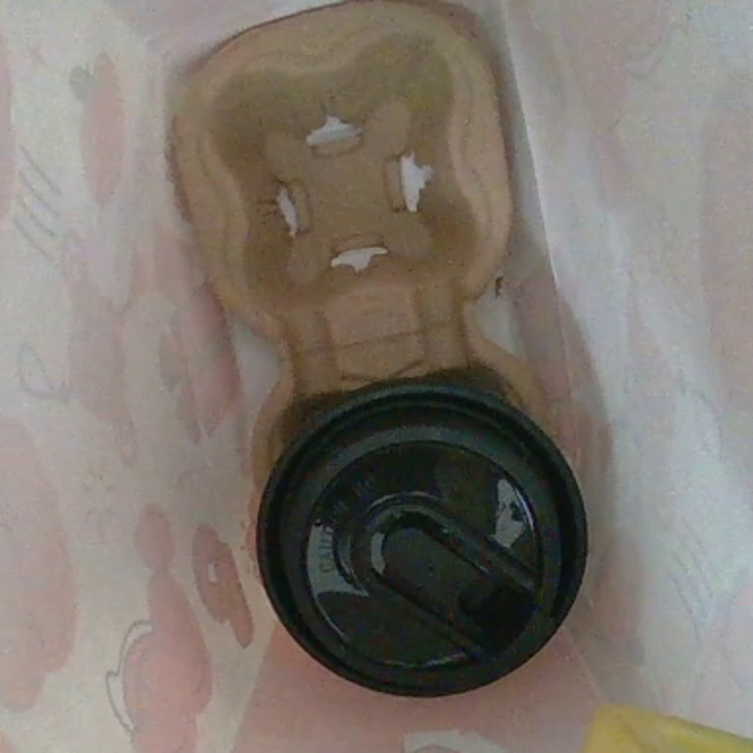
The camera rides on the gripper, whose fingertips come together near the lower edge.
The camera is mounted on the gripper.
how much do we translate the arm in the plane perpendicular to the gripper's axis to target the cup carrier at x=343, y=189
Measure in inches. Return JSON. Use signs: + is right and down.
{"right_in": 0.8, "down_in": -1.3}

What's the depth to the cup carrier at x=343, y=189? Measure in inches. Return JSON.
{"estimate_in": 11.8}

In this picture, the coffee lid at x=421, y=537 is left of the gripper or right? Return JSON.
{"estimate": "right"}

if the hand moves 8.5 inches straight ahead, does it still fall short of the coffee lid at x=421, y=537
Return JSON.
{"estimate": false}

